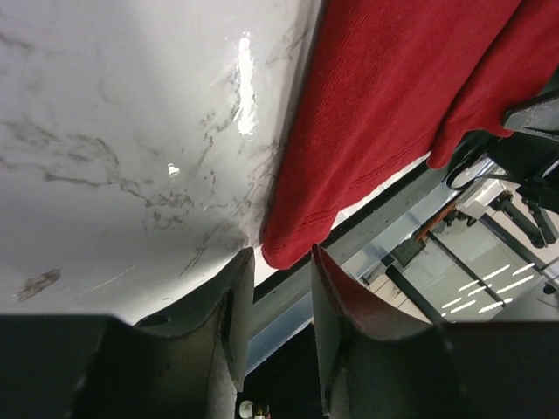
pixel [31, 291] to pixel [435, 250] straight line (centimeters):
418
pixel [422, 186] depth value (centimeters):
37
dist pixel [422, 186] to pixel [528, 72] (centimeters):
17
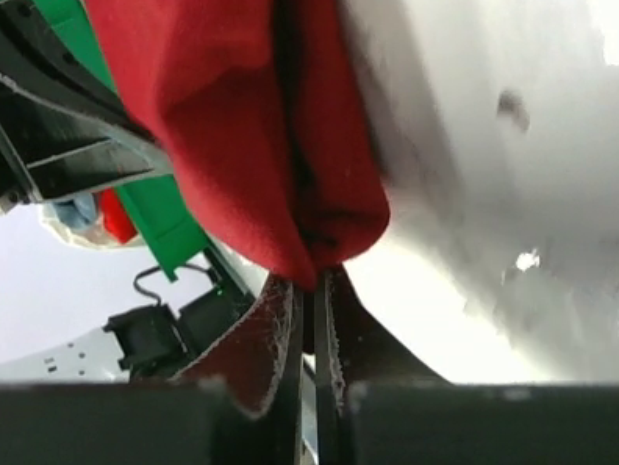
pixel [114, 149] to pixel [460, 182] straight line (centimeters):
24
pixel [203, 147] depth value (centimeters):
12
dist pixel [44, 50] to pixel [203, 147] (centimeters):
23
